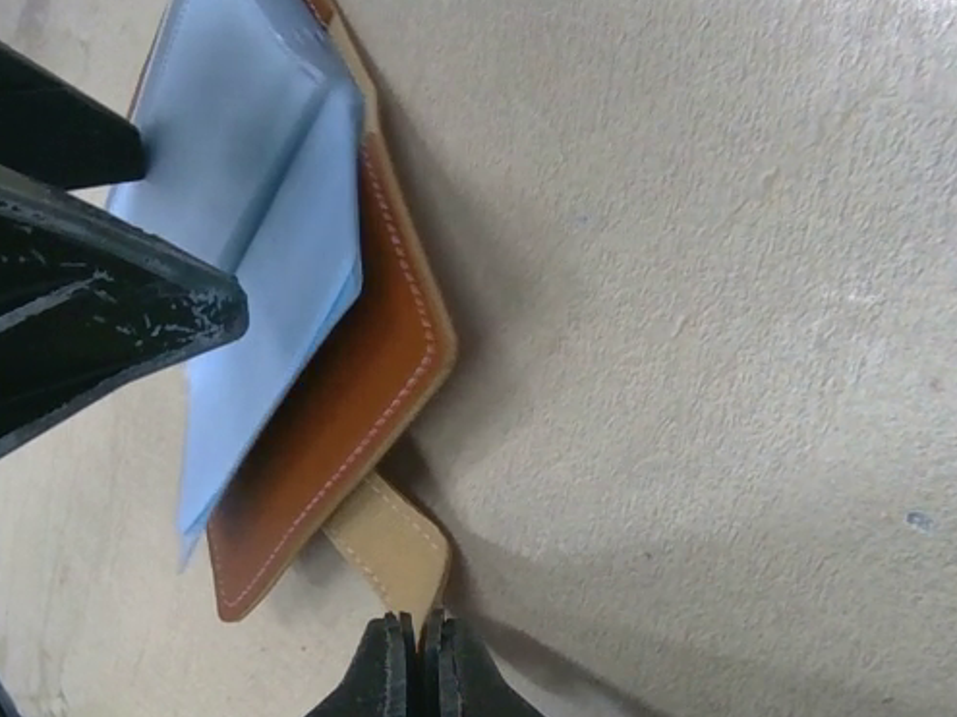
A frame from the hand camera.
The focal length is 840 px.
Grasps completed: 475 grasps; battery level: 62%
What's the actual width across the tan closing strap seen at (393, 538)? A rough figure will do. Spell it out.
two centimetres
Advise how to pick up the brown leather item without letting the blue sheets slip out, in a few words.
Grip it gently, keeping it closed.
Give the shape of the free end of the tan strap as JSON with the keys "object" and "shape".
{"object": "tan strap end", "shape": "flat tab with rounded corners"}
Give me the range from the camera to the tan closing strap seen at (393, 538). A rough figure will do. Spell it out.
seventeen centimetres
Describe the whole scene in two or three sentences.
A brown leather item with pale stitching, possibly a wallet, stands partly open on a beige textured surface, with light blue sheets inside it. A tan strap sticks out from it near the tips of a dark gripper at the bottom. Another dark, scuffed object with pointed ends reaches in from the left.
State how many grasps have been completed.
475 grasps have been completed.
